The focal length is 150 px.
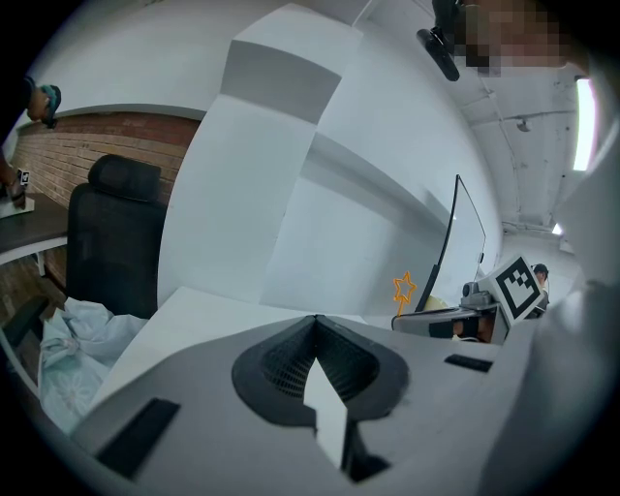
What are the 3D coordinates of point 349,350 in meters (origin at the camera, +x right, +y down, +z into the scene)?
(0.021, 0.059, 0.070)

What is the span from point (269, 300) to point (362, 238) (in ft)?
2.071

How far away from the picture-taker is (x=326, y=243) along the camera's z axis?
2.527ft

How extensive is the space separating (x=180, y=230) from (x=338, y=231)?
0.704 metres

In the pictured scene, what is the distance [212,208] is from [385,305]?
1.229 metres

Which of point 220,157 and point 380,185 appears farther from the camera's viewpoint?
point 380,185

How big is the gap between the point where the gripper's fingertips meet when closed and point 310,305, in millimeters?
762

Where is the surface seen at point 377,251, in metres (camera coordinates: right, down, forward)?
(0.422, 0.037, 0.889)

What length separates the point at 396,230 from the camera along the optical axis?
913mm

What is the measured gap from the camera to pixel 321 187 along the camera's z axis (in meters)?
0.706

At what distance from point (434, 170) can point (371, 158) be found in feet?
1.926

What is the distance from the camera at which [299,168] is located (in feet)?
1.583

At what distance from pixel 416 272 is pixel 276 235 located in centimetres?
119.1

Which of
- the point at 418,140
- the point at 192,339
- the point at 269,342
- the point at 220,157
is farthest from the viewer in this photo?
the point at 418,140

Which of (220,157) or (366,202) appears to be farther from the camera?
(366,202)

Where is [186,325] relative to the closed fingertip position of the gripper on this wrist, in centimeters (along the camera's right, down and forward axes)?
(-32.9, 15.1, 16.9)

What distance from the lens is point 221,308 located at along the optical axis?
1.334 feet

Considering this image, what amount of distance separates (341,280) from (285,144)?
73.8 cm

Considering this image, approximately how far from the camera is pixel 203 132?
359 millimetres

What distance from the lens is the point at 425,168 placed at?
71.5cm

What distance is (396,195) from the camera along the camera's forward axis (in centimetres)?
80.4

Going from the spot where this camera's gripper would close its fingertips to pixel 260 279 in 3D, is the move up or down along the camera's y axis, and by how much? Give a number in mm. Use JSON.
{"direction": "down", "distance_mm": 71}

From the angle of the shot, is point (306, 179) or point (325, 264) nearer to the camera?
point (306, 179)

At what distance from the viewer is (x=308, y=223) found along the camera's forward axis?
0.721 m

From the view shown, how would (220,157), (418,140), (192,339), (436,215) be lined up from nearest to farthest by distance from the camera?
(192,339) < (220,157) < (418,140) < (436,215)

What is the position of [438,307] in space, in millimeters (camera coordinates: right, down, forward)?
(692, 339, 613)

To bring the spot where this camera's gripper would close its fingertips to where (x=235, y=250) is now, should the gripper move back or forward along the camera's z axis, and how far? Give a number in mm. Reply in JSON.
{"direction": "forward", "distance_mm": 357}
